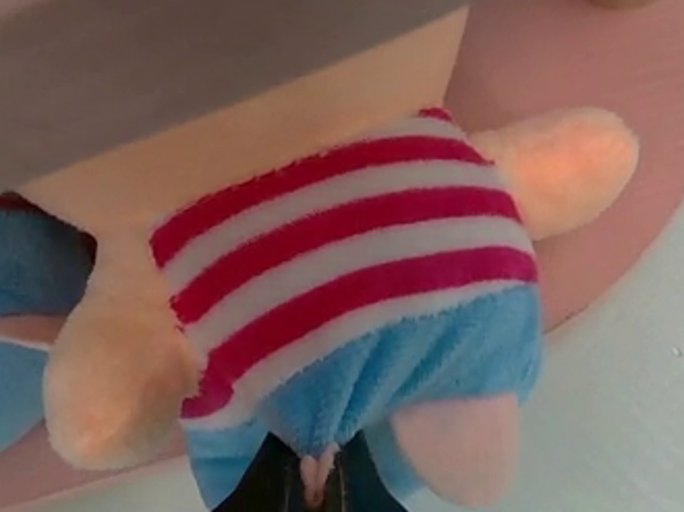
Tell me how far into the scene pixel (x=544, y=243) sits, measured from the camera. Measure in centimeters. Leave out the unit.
19.6
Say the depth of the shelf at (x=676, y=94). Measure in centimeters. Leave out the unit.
19.9
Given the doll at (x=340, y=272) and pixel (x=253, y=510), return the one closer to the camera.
pixel (x=253, y=510)
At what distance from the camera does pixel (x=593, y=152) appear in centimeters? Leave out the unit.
15.8
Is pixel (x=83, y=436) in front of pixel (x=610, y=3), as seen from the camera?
Yep
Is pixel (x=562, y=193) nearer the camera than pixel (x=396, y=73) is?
Nope
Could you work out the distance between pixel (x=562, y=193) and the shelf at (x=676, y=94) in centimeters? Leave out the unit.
6.1
